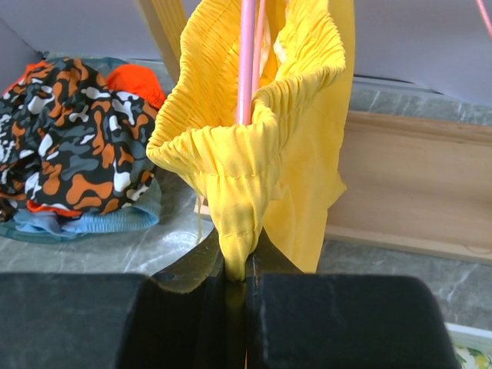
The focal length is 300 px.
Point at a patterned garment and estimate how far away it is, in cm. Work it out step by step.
Location: (74, 134)
Edge pixels: (73, 210), (81, 61)
Size in pixels = sqrt((81 - 73)^2 + (210 - 61)^2) = 149 px
True size: about 24.1 cm
Depth = focal length * true size / size in pixels = 300 * 24.1 / 149 = 48.5 cm
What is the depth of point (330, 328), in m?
0.03
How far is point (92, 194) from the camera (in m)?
0.44
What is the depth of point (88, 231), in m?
0.47
